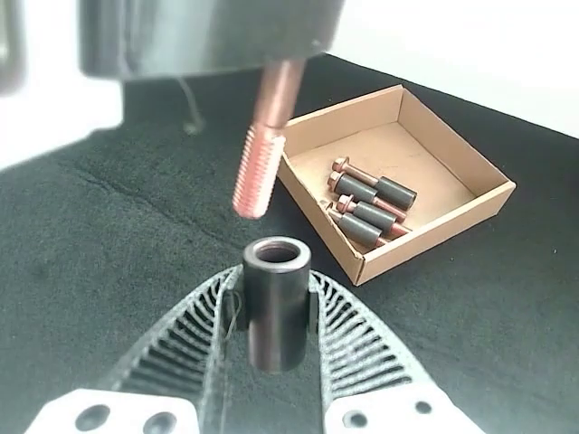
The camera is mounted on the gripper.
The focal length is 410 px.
Give your best guess for how wide the upright sleeve is. Round it. -> Roughly 2cm.
How much does the upright sleeve measure along its longest side? Round it. -> Roughly 4cm.
How far is the upright sleeve from where the picture was taken? Round it. -> Roughly 12cm.
